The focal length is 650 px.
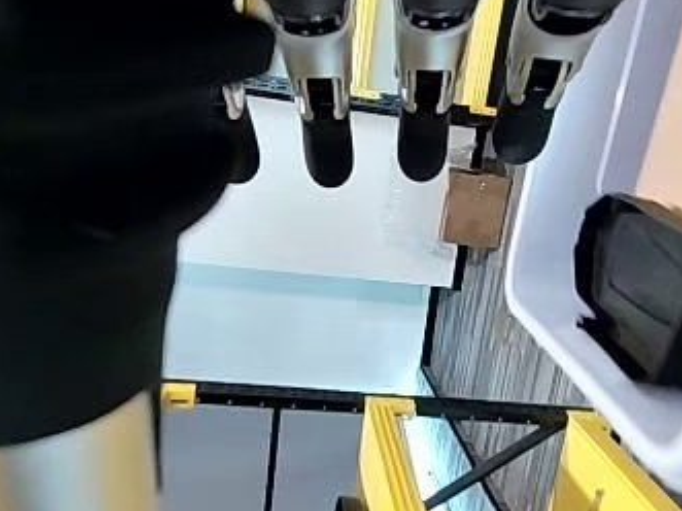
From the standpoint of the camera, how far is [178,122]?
0.201 feet

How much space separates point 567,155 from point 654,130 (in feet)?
0.299

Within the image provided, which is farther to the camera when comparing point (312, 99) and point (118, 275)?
point (312, 99)

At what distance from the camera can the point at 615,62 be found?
1.872 feet

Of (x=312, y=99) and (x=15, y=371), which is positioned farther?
(x=312, y=99)

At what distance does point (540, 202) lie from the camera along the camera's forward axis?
24.35 inches

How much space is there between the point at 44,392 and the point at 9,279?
0.013m

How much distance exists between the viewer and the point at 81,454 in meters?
0.069

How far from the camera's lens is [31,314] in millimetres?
59

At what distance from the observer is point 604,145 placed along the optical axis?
59.2 centimetres

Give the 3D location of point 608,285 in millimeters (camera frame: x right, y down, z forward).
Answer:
(228, 25, 537)

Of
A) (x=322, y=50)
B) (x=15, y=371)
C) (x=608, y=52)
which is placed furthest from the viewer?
(x=608, y=52)

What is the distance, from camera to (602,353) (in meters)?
0.520

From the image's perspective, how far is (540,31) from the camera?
12.7cm

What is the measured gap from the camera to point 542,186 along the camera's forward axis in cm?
61.4

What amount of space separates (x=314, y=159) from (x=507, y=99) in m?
0.062

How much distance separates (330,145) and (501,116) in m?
0.049

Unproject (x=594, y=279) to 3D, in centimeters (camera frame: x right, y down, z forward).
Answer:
(22.7, 2.1, 56.5)

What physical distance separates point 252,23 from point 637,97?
0.578m

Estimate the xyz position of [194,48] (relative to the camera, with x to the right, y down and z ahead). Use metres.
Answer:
(-0.012, -0.018, 0.058)

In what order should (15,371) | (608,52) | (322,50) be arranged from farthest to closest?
(608,52), (322,50), (15,371)

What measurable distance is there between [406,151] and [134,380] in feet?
0.459
